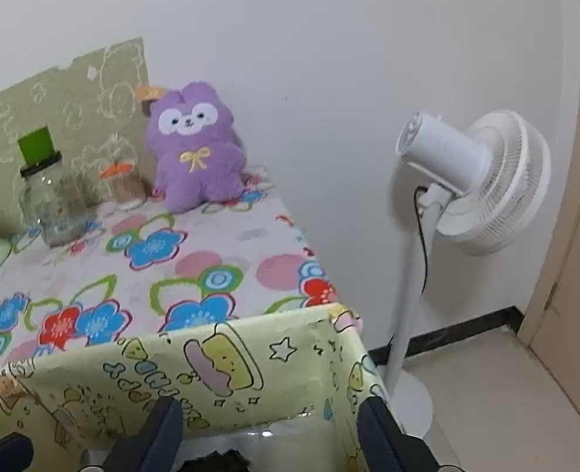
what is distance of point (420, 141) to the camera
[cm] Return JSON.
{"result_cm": 54.9}
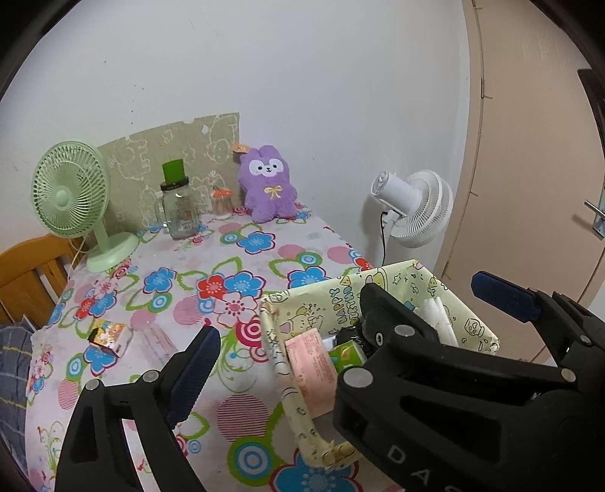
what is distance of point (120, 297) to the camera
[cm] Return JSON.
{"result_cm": 33.8}
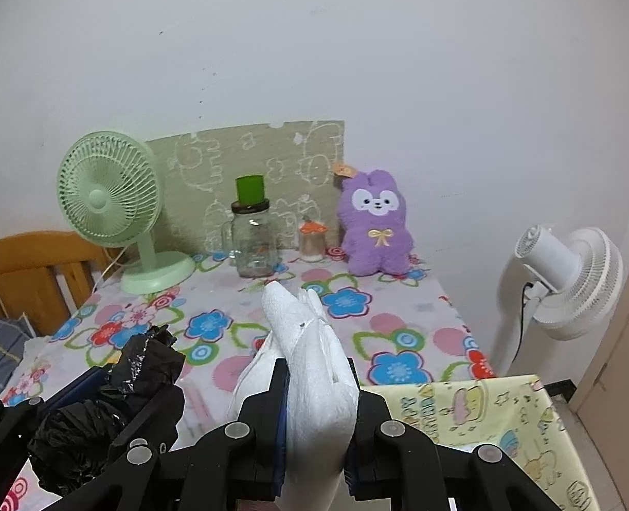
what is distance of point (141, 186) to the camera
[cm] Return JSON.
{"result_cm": 45.5}
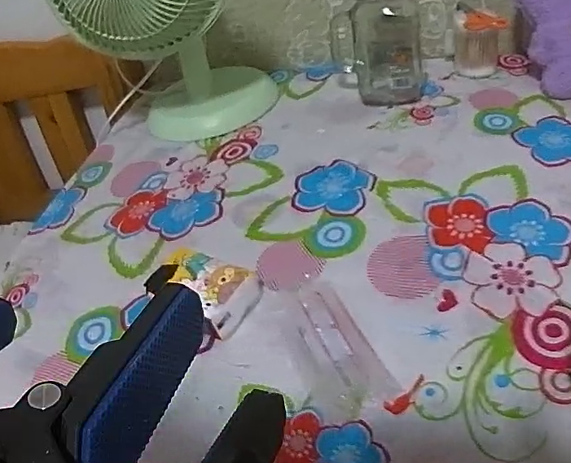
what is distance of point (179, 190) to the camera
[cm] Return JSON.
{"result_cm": 49.1}
